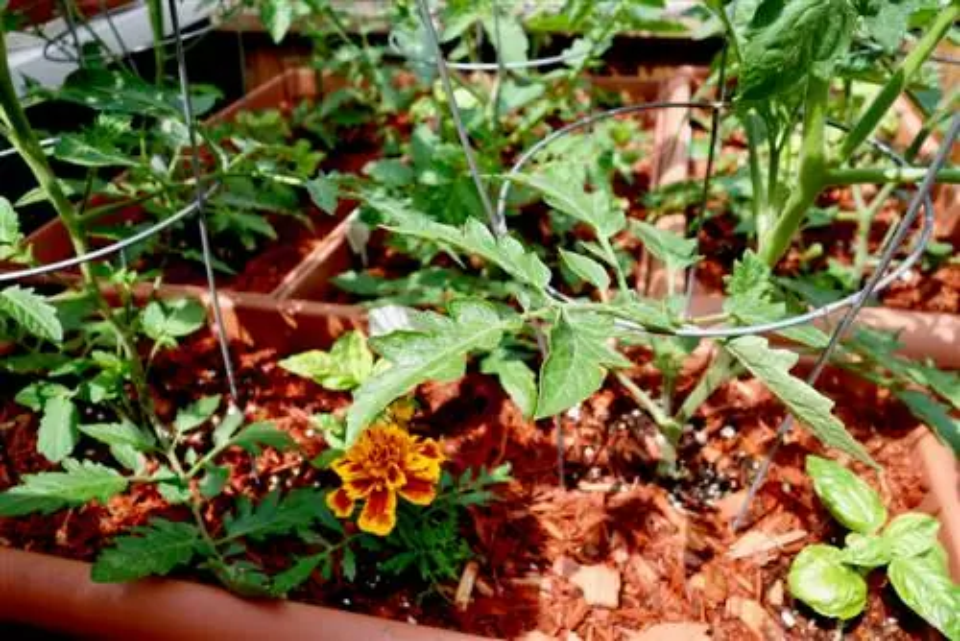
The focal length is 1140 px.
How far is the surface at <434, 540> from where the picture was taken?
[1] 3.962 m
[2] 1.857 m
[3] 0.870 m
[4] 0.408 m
3
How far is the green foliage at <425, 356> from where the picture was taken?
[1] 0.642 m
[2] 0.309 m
1
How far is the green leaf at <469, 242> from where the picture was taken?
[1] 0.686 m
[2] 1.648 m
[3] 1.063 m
1
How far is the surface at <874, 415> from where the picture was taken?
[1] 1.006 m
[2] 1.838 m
1
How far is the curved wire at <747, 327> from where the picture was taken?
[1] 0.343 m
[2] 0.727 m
2
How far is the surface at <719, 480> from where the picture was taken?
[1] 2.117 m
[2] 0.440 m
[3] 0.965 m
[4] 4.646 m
3
